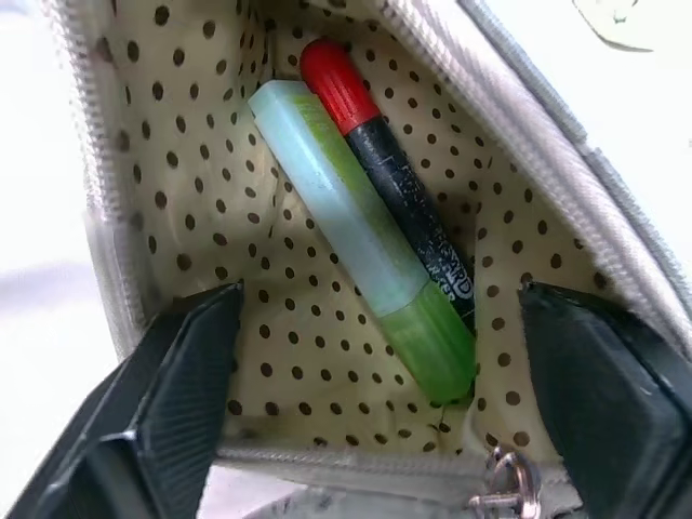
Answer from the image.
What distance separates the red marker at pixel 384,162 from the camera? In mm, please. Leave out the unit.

168

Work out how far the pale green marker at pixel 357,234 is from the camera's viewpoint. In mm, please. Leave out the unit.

160

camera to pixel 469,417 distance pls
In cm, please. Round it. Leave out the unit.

13

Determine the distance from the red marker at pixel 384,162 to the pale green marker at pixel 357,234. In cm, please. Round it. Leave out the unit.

3

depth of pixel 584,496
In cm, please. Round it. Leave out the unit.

7

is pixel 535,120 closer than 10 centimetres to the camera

Yep.

